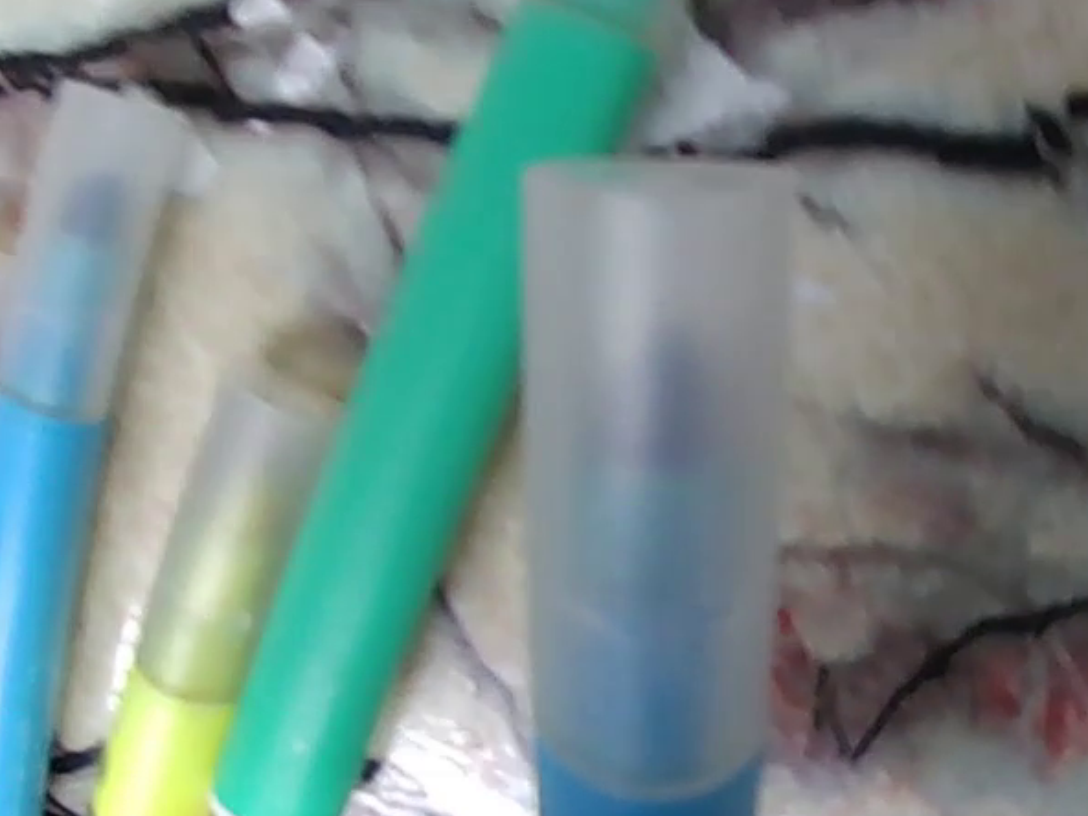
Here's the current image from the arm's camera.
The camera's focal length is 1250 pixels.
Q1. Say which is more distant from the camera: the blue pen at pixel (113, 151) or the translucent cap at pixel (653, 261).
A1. That's the blue pen.

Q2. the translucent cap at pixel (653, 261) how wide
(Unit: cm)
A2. Somewhere near 1.4 cm.

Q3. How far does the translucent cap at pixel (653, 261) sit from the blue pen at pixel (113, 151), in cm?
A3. Somewhere around 8.7 cm.

